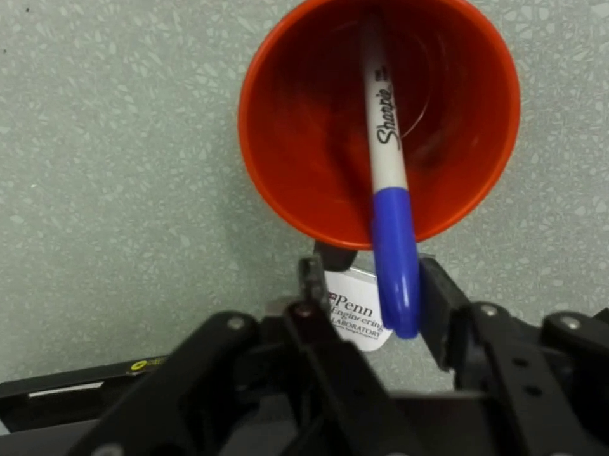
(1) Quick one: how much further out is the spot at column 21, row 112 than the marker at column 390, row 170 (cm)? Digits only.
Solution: 8.0
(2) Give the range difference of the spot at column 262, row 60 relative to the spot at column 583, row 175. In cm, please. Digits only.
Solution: -9.7
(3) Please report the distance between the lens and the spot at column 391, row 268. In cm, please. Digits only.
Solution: 15.6
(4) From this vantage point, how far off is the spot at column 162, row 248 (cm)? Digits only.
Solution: 28.1
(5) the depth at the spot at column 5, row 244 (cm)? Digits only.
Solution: 28.9
